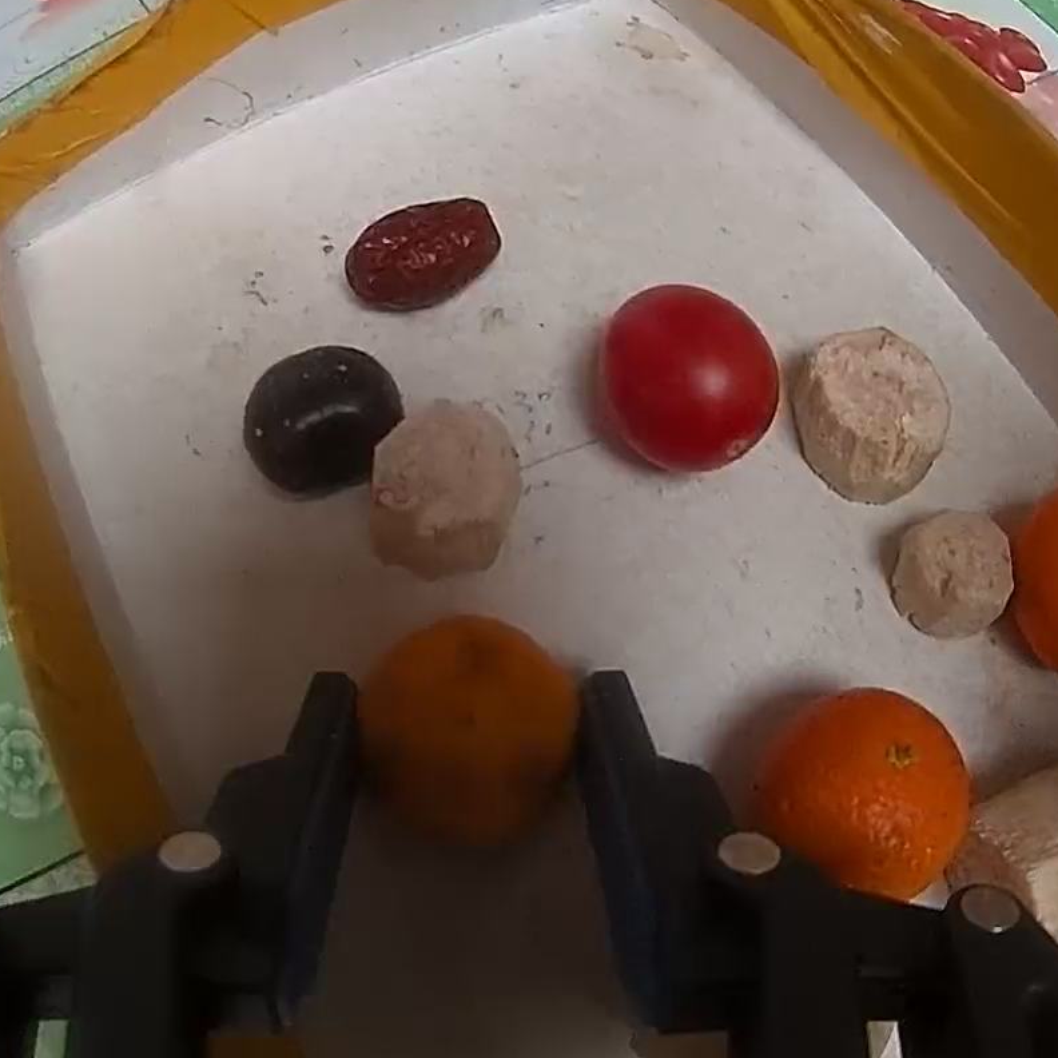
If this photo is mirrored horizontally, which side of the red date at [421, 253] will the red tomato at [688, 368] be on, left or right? Left
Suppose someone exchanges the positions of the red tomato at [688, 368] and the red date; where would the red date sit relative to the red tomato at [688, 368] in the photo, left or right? Right
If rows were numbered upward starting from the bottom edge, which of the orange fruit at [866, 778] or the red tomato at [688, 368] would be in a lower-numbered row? The orange fruit
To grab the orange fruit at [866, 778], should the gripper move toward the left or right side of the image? Right
